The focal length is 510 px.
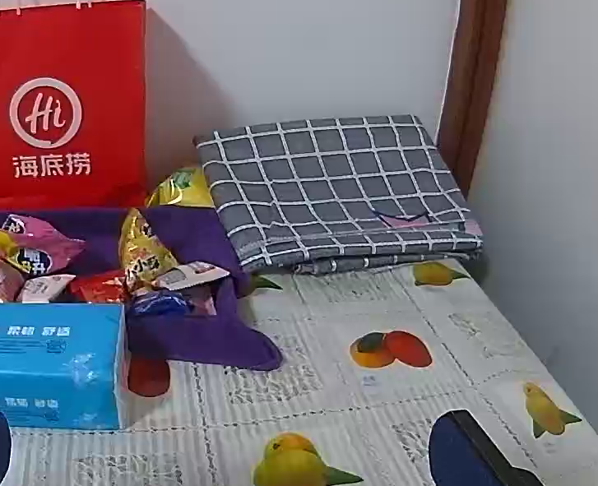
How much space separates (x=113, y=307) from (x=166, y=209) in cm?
22.2

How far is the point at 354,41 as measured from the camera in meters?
0.686

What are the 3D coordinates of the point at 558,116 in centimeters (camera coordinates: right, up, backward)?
(34.7, 16.7, -59.7)

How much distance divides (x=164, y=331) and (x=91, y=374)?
99 millimetres

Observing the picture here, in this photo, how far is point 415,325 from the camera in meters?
0.513

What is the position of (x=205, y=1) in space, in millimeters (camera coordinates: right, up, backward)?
(-112, 316, -600)

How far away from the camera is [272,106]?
702 millimetres

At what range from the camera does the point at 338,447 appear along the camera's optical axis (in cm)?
36.6

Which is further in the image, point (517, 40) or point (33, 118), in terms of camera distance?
point (517, 40)

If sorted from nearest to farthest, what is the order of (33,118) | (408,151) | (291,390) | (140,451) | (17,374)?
(17,374), (140,451), (291,390), (33,118), (408,151)

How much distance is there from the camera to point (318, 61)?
0.687 m

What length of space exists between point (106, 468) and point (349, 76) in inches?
23.71

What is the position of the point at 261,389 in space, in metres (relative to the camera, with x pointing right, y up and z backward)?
(-0.029, -0.121, -0.408)

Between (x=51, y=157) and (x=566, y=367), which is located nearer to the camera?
(x=51, y=157)

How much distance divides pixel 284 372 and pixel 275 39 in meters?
0.448

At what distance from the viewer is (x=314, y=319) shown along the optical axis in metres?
0.499

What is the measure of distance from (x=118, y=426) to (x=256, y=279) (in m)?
0.237

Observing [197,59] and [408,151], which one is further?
[408,151]

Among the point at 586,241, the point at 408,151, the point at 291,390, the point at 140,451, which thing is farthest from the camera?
the point at 408,151

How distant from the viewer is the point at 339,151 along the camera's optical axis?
688 mm

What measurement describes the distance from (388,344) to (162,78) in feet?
1.449

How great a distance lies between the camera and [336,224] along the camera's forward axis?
60.4 cm

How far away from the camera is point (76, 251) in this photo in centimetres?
46.8
